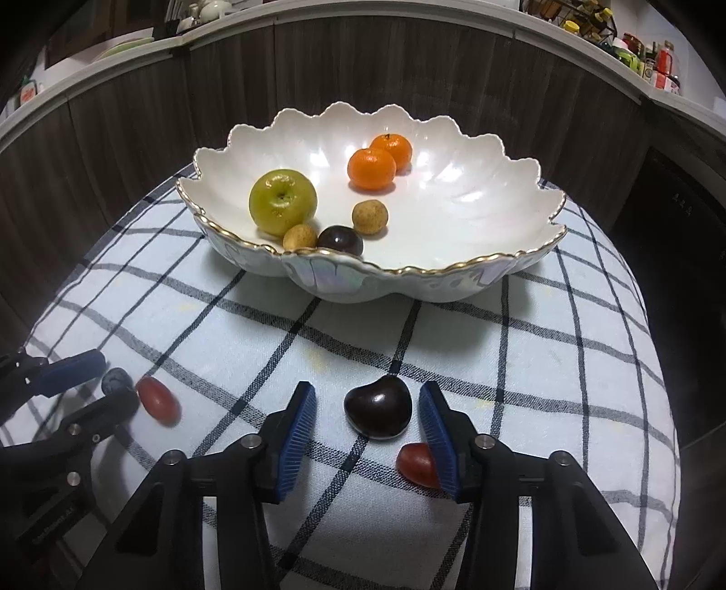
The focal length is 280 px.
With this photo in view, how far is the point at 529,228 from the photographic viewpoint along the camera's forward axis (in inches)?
6.14

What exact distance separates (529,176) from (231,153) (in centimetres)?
25.6

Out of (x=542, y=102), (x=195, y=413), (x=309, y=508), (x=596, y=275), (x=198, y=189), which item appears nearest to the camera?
(x=309, y=508)

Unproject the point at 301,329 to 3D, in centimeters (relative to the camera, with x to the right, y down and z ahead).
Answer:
(-3.6, 0.9, 15.1)

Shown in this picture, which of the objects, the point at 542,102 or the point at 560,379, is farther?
the point at 542,102

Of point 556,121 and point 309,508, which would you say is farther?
point 556,121

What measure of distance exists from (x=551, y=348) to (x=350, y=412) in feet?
0.422

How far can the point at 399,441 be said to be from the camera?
11.5cm

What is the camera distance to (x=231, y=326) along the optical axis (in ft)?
0.491

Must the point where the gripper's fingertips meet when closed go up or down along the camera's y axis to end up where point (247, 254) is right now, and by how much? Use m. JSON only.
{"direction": "up", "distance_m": 0.061}

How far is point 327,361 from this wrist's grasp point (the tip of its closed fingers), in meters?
0.026

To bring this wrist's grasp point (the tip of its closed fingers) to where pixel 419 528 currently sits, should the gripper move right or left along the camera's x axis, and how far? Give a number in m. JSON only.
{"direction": "right", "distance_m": 0.020}

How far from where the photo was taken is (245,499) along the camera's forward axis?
0.053m

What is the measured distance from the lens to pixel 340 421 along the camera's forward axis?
120 mm

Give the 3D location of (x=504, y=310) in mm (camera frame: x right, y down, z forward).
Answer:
(89, -1, 166)

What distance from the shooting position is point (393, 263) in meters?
0.178

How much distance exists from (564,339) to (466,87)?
0.609 metres

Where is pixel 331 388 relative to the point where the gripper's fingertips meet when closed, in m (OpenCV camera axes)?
(-0.018, 0.000, 0.001)

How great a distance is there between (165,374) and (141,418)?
3.0cm

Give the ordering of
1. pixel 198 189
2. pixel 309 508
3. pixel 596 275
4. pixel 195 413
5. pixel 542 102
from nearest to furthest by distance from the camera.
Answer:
pixel 309 508 < pixel 195 413 < pixel 198 189 < pixel 596 275 < pixel 542 102

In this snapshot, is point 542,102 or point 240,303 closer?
point 240,303

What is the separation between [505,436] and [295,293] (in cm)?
14.2

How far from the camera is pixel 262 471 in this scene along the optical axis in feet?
0.221

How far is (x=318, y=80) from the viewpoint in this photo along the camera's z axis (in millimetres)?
522

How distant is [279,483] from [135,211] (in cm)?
32.6

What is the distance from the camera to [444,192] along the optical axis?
24.7cm

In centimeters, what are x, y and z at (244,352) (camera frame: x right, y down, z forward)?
(-6.5, 2.2, 13.9)
